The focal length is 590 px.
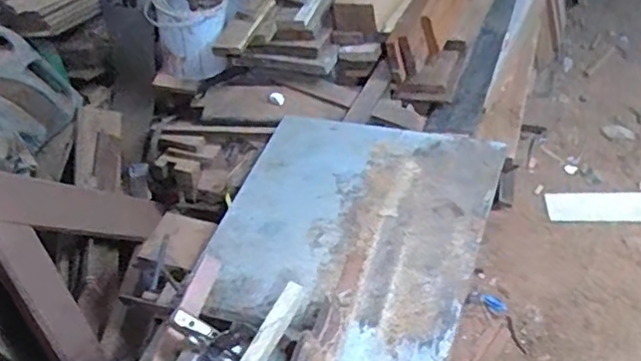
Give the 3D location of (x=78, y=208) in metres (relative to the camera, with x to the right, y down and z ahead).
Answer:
(-0.579, 0.068, 1.383)

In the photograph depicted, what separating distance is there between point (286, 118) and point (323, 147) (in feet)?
0.47

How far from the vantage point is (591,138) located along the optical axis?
6.765ft

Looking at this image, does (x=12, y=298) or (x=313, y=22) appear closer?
(x=12, y=298)

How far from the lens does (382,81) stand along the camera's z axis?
1502 mm

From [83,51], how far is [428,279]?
1.22m

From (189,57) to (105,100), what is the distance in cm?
30.4

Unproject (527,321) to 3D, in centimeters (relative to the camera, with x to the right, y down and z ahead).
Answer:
(54.2, 37.1, 158.6)

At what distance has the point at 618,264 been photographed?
1.70 meters

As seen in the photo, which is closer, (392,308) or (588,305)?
(392,308)

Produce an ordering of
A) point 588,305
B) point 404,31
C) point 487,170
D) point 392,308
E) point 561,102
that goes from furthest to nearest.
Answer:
point 561,102 → point 588,305 → point 404,31 → point 487,170 → point 392,308

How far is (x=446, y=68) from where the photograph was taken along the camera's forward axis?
61.71 inches

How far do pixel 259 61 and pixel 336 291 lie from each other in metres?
0.74

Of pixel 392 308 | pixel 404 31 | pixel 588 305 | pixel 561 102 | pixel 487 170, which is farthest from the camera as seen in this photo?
pixel 561 102

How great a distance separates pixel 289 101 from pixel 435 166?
0.47 metres

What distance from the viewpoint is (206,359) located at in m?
0.90

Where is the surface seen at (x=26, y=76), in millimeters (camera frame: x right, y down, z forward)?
(-748, -265, 1471)

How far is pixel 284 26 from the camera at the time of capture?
4.885ft

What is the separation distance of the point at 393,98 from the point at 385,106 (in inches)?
1.12

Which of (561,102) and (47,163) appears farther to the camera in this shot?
(561,102)

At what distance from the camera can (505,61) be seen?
1.70m

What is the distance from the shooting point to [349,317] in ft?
3.37

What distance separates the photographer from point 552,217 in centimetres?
181.0
